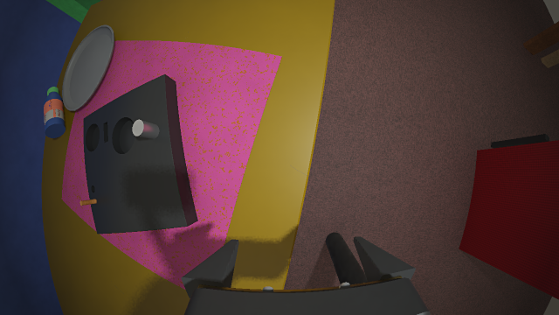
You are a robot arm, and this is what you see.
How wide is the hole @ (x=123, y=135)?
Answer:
about 4.7 centimeters
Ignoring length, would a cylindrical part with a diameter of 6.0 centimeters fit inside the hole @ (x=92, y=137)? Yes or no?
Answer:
no
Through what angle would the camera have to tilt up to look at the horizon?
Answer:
about 84 degrees
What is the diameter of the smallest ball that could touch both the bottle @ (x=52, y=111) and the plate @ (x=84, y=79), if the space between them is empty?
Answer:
about 0.8 centimeters
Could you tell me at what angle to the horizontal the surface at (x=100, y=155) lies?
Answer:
about 0 degrees
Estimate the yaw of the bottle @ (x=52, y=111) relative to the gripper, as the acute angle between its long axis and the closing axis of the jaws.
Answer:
about 60 degrees
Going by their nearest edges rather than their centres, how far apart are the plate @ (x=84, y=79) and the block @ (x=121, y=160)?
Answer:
about 3.8 centimeters
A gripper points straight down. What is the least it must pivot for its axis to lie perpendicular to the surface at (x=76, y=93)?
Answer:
about 0 degrees
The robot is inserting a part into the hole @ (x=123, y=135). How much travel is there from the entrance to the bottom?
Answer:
about 1.5 centimeters
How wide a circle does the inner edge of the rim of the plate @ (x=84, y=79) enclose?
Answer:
about 16.7 centimeters
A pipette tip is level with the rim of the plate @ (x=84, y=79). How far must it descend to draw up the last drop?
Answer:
about 1.1 centimeters
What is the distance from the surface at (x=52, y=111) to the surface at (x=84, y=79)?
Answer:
about 9.1 centimeters
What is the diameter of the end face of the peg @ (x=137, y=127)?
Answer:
about 1.7 centimeters
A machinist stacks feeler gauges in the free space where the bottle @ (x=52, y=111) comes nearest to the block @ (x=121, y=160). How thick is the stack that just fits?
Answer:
about 10.4 centimeters
